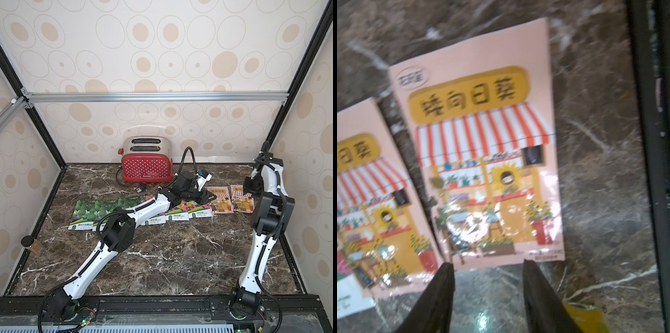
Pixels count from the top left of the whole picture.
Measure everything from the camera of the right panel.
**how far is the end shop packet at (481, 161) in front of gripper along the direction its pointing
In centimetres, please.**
about 7.0 cm

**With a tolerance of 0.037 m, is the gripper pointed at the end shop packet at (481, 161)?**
yes

